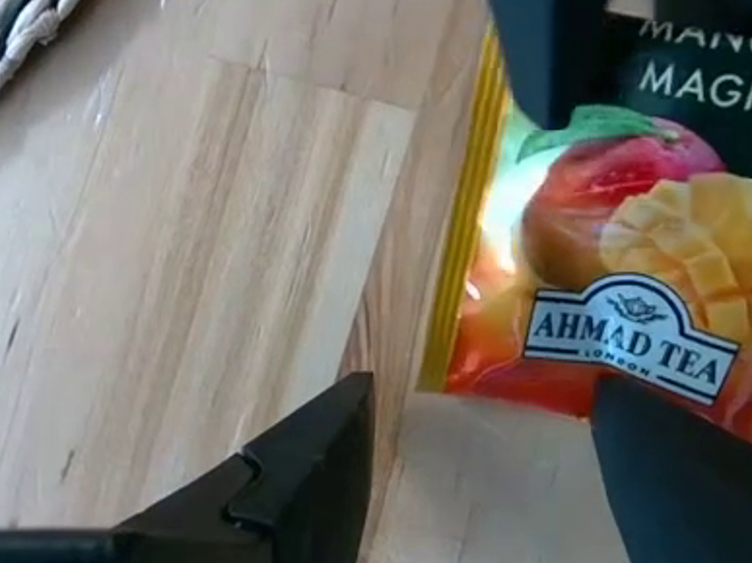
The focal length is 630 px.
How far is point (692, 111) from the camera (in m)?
0.08
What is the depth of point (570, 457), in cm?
10.5
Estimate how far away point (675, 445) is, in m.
0.08
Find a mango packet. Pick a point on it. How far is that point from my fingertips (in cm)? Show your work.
Where the fingertips would meet: at (498, 407), depth ≈ 11.0 cm
Mango packet: at (671, 233), depth ≈ 8.7 cm
Ahead = object depth - fingertip depth = 8.7 - 11.0 = -2.3 cm
Right of the fingertips ≈ 2.2 cm
Down from the fingertips ≈ -2.8 cm
Distance = √(ahead² + right² + down²) = √((-2.3)² + 2.2² + (-2.8)²) = 4.2 cm
